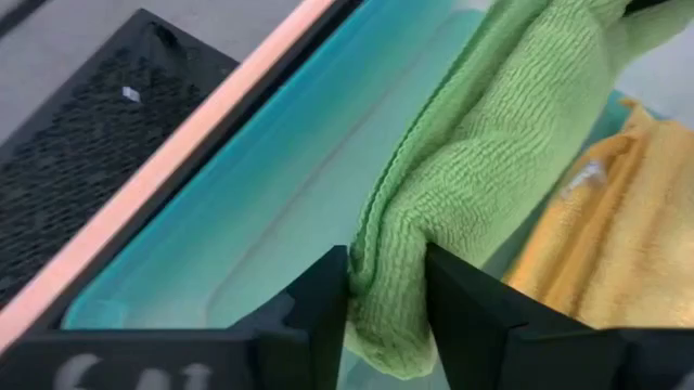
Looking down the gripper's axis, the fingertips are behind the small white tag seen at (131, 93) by 34.4 centimeters.
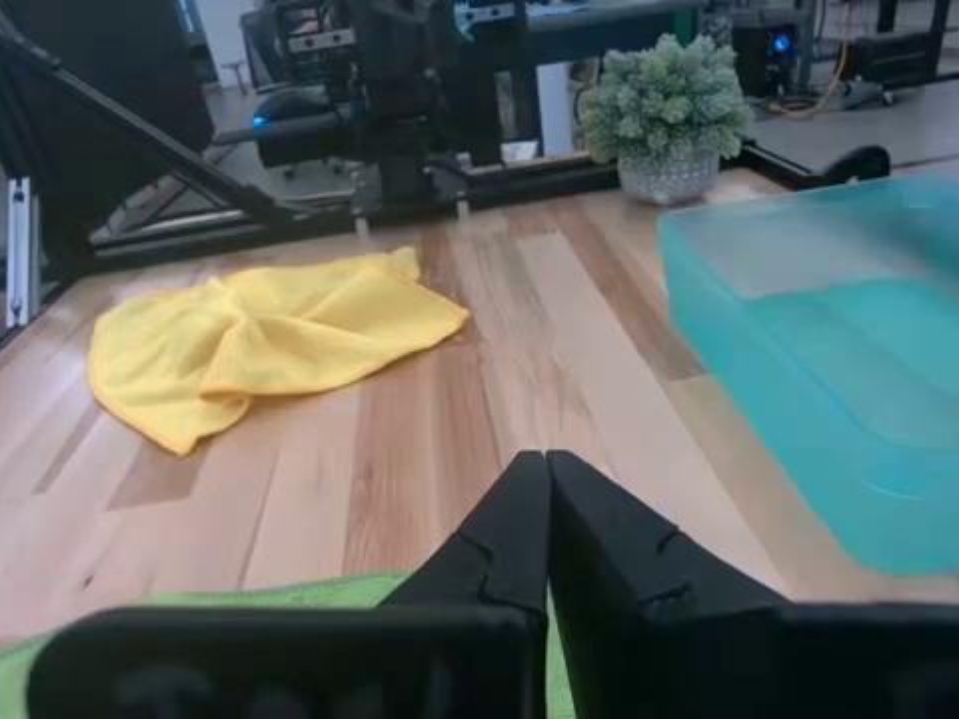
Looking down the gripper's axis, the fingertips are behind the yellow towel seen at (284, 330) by 32.0 centimeters.
